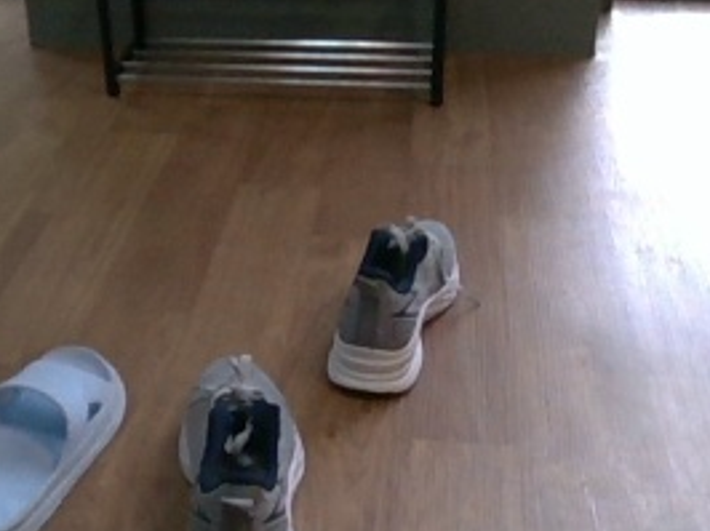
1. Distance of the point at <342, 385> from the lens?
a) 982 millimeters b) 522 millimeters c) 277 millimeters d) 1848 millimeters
a
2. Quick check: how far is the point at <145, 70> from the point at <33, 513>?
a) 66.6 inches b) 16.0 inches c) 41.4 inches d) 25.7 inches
c
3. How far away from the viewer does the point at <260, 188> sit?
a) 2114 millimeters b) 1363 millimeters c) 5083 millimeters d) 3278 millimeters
b
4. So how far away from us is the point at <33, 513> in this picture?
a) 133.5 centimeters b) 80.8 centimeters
b
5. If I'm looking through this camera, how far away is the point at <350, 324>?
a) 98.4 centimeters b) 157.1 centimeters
a
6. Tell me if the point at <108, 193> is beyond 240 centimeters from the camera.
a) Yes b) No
b
